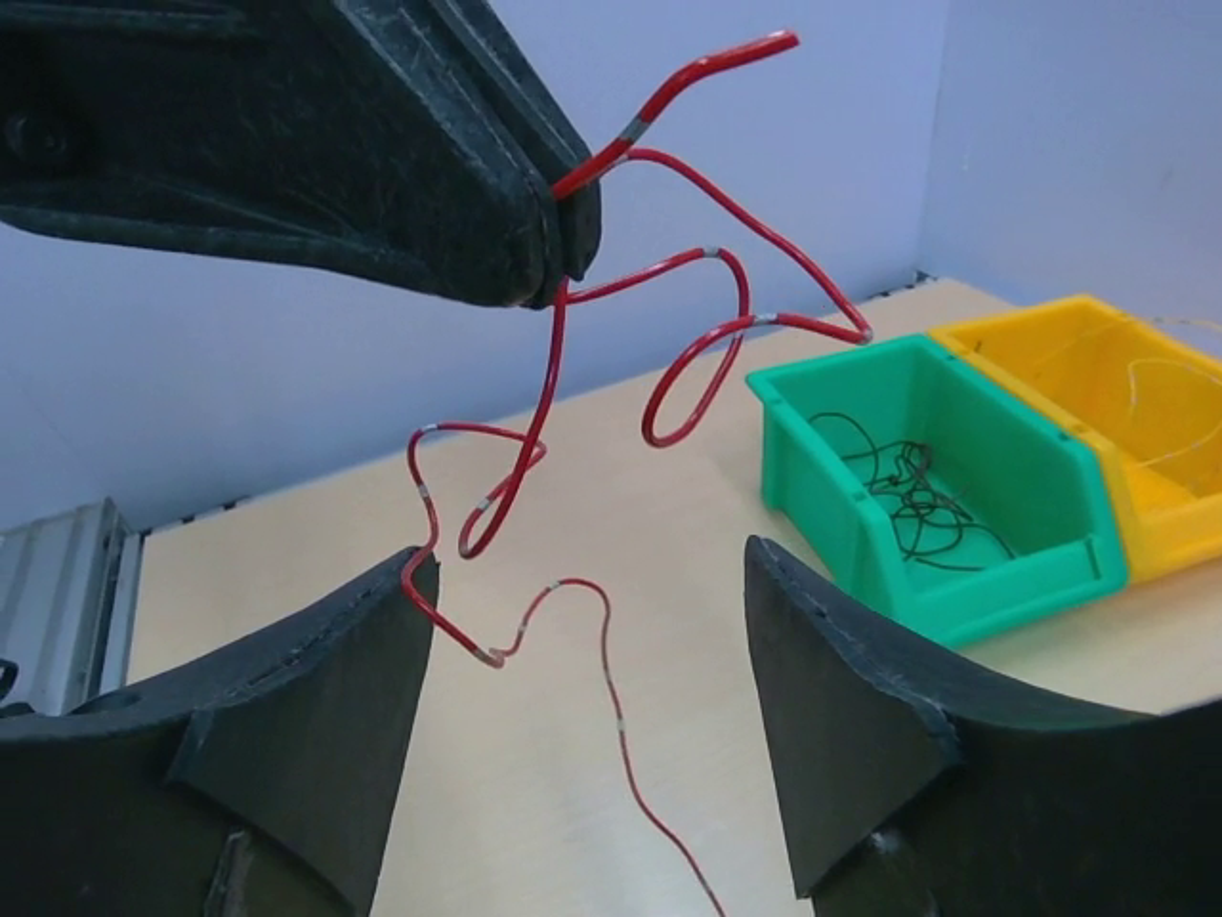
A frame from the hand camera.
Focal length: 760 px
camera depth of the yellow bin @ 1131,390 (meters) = 0.453
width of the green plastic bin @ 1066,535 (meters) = 0.151
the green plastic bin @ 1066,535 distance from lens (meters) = 0.371
